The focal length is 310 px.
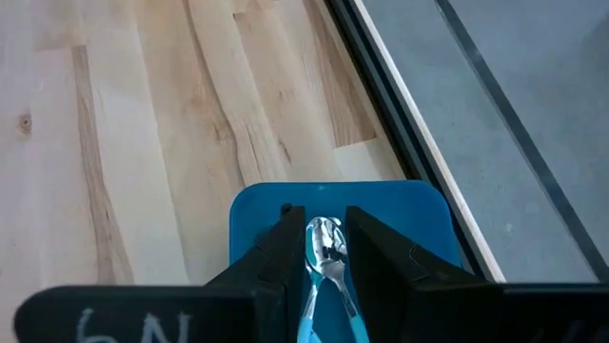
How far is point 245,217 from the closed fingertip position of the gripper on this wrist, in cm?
7.3

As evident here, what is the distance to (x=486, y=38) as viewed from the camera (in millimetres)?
1536

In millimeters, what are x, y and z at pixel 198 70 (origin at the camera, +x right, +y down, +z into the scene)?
(-92, -87, 272)

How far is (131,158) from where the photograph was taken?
0.235 m

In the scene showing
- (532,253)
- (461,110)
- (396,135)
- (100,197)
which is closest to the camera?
(100,197)

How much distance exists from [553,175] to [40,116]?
164.0 cm

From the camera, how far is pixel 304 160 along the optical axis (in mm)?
253

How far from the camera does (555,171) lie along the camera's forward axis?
51.10 inches

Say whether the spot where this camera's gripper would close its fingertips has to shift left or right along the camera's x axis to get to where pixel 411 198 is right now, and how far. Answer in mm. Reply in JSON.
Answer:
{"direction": "right", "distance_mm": 55}

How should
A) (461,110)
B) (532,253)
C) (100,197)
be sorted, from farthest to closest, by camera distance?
(461,110) → (532,253) → (100,197)

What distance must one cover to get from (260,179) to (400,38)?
4.736 feet

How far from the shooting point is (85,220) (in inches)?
8.44

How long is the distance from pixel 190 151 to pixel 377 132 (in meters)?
0.157

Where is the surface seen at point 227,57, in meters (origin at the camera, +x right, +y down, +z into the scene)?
(-0.068, -0.101, 0.281)

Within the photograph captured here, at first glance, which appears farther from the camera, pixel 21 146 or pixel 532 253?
pixel 532 253

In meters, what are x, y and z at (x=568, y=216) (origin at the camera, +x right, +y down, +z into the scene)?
(1.065, 0.192, 1.227)

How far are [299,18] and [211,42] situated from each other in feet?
0.297

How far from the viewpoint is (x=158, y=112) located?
25.2cm

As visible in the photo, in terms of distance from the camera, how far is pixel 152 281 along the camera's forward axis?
0.206 meters

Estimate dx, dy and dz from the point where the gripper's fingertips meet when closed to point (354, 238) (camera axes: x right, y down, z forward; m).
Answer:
(0.005, 0.003, -0.014)

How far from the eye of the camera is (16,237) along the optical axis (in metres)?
0.205

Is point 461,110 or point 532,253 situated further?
point 461,110

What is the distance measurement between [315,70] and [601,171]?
65.31 inches

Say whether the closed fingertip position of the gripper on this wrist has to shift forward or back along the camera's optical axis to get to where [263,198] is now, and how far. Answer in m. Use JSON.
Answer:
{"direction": "forward", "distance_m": 0.064}

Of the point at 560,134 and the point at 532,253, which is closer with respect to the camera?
the point at 532,253

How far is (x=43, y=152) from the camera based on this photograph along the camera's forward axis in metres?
0.228

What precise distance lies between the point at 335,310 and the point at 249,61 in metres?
0.219
